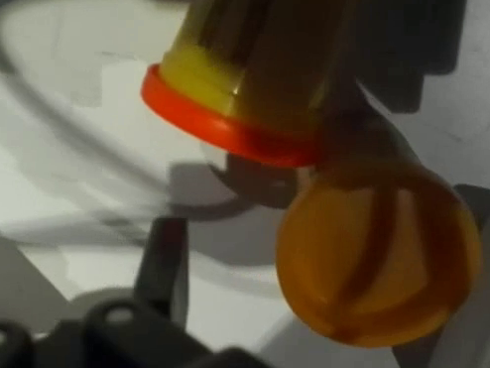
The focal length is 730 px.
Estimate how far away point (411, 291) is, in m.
0.189
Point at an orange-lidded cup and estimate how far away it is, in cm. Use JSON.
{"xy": [377, 253], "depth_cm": 18.7}
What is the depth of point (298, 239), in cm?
18.8
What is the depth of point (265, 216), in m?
0.245
